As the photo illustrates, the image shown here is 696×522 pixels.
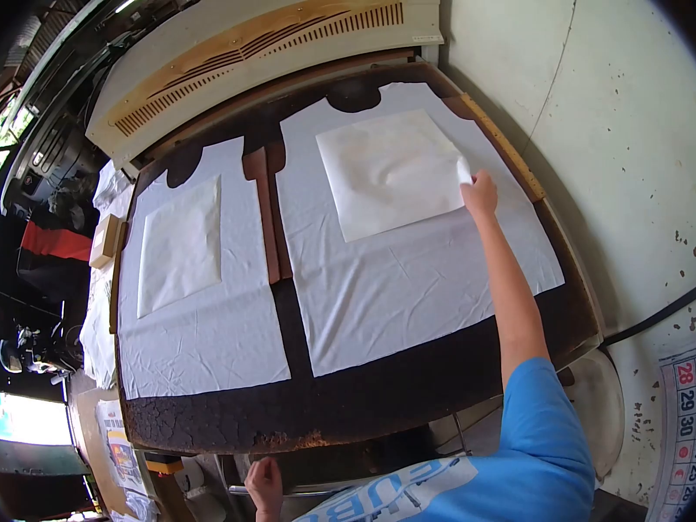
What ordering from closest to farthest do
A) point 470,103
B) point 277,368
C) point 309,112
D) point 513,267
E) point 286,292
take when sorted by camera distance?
point 513,267
point 277,368
point 286,292
point 470,103
point 309,112

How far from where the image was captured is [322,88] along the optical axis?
30.48 inches

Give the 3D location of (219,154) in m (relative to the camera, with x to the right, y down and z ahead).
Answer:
(-0.402, -0.341, 0.728)

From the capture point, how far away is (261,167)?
662 mm

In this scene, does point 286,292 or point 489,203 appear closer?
point 489,203

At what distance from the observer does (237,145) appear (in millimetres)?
726

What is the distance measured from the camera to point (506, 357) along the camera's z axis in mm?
296

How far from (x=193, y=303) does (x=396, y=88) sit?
842mm

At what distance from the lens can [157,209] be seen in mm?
700

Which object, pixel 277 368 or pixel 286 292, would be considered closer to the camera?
pixel 277 368

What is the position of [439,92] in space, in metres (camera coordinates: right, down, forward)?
(0.285, -0.529, 0.681)

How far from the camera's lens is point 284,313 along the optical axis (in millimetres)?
509

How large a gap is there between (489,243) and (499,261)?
37 mm

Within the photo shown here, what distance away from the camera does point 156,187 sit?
0.75 m

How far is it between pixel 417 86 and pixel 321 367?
835 millimetres

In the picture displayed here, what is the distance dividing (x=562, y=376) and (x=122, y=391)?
1304mm

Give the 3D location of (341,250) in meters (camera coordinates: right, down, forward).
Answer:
(-0.013, -0.022, 0.533)

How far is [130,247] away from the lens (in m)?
0.67

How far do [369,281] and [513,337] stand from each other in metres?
0.28

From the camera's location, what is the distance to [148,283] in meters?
0.59

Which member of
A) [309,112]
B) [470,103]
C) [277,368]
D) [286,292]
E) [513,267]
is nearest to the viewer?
[513,267]

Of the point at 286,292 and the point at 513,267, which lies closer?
the point at 513,267

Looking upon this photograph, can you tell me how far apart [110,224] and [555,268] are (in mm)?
1907
